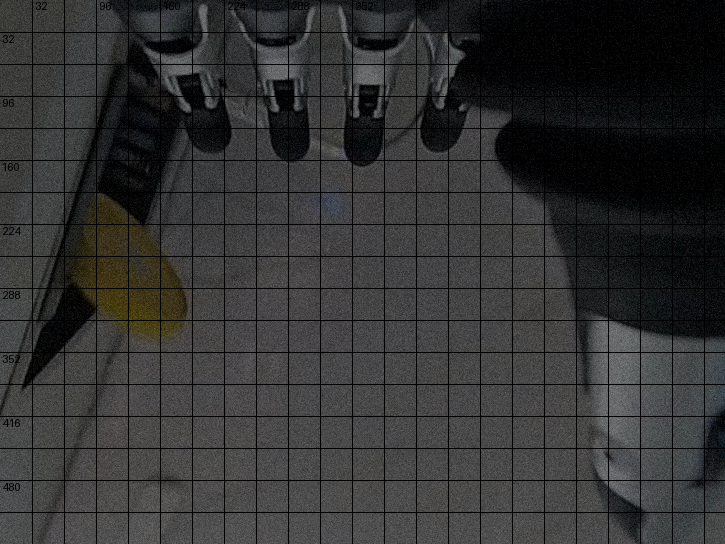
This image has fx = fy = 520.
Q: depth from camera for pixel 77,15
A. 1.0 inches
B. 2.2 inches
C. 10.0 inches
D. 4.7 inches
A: C
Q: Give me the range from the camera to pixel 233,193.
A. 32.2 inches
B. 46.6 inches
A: A
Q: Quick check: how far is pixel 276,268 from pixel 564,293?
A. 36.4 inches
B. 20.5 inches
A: B
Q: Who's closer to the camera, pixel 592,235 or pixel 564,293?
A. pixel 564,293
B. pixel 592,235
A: B
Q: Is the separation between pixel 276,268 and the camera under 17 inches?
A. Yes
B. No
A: B
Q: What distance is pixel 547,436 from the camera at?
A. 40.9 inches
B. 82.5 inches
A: A
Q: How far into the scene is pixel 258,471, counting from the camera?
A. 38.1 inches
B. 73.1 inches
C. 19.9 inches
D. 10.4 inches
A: A
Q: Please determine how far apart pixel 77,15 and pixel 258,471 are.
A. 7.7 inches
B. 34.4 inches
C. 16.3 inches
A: B
